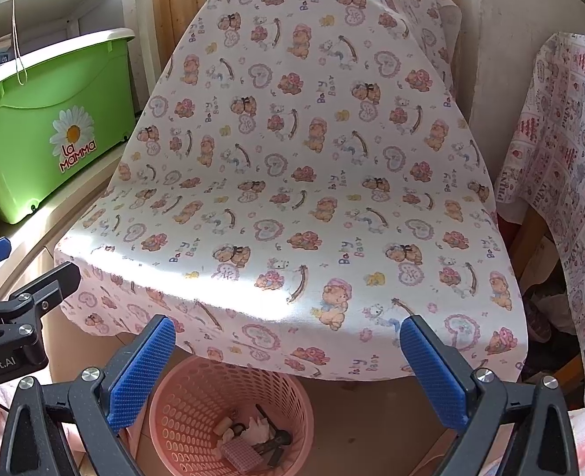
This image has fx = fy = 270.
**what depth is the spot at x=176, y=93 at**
Approximately 33.9 centimeters.

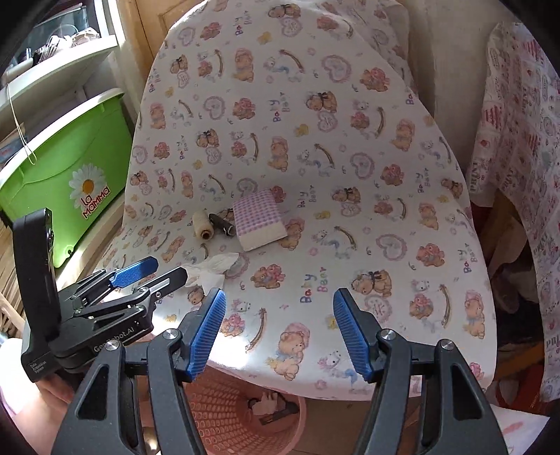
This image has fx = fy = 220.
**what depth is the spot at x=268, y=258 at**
Approximately 22.7 centimeters.

